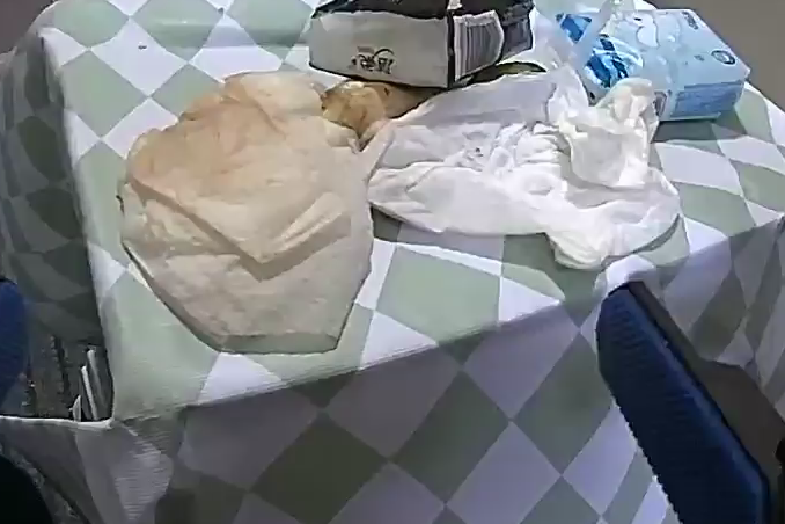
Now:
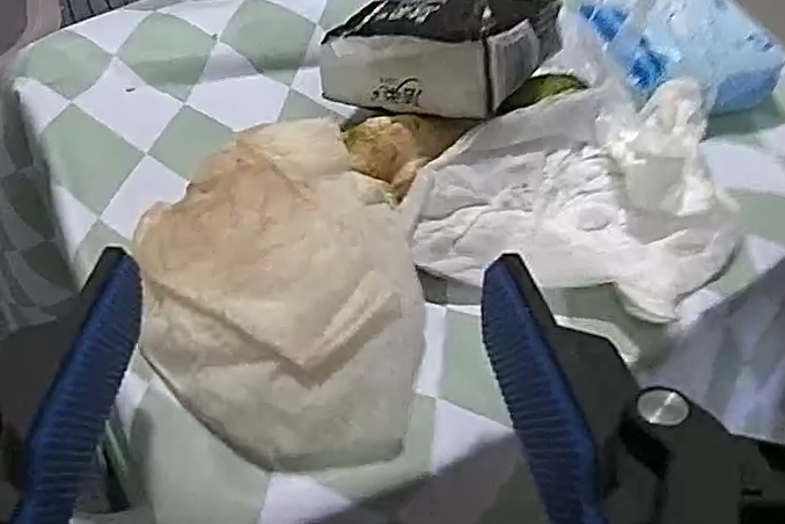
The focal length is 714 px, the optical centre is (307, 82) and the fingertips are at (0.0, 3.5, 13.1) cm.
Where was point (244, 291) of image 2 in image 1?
[216, 195]
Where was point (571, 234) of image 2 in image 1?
[514, 193]
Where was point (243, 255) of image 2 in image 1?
[218, 167]
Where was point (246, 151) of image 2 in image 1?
[232, 90]
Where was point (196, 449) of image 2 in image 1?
[157, 328]
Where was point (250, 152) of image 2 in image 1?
[236, 91]
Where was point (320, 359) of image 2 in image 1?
[272, 257]
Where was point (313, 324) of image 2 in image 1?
[270, 228]
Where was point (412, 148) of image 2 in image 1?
[381, 111]
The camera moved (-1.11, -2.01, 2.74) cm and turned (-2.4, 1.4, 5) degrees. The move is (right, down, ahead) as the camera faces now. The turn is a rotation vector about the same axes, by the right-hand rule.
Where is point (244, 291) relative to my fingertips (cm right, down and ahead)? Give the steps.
Match in image 1: (216, 195)
Lens distortion: small
Without the rotation = (216, 195) rotated by (2.4, -1.4, -5) degrees = (208, 173)
Disparity in y = 173 - 291 = -118 px
Pixels from centre = 173 - 82 = 91 px
Depth = (focal length * move down - pixels from centre * move ahead) / disparity = (714 * (-2.01) - 91 * 2.74) / (-118) = (-1435.14 - 249.34) / (-118) = -1684.48 / (-118) = 14.3 cm
Right of the camera = (x - centre x) * depth / focal length = (244 - 307) * 14.3 / 714 = -1.3 cm
Down from the camera = (y - centre y) * depth / focal length = (291 - 82) * 14.3 / 714 = 4.2 cm
Offset = (right, down, depth) - fingertips = (-1.3, 4.2, 14.3) - (0.0, 3.5, 13.1) = (-1.3, 0.7, 1.2) cm
If I closed now, would that point be between the fingertips? maybe
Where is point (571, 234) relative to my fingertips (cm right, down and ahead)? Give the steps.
Match in image 1: (514, 193)
Lens distortion: too large to triangulate
Depth ~ 16.7 cm
Right of the camera ~ 6.6 cm
Down from the camera ~ 3.8 cm
Offset = (right, down, depth) - fingertips = (6.6, 3.8, 16.7) - (0.0, 3.5, 13.1) = (6.6, 0.3, 3.6) cm
If I closed now, would that point be between the fingertips? no
